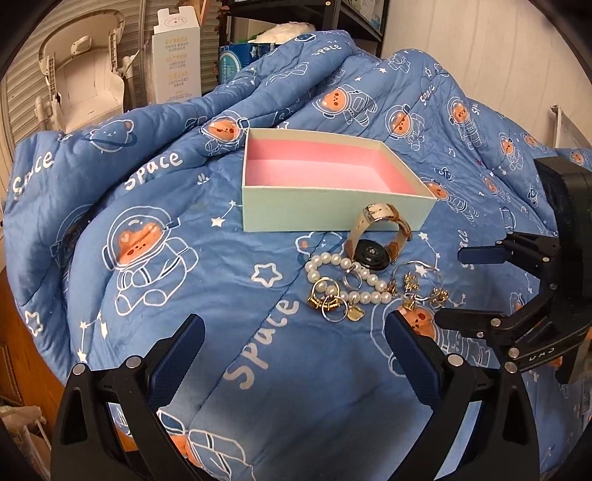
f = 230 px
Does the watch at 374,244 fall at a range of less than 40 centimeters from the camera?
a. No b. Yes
b.
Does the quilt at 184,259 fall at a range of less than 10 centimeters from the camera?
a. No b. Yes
a.
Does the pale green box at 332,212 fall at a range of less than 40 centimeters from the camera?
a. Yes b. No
a.
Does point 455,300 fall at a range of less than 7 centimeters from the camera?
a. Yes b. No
b.
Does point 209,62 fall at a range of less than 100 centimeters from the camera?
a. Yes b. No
a.
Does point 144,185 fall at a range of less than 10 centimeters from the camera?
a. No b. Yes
a.
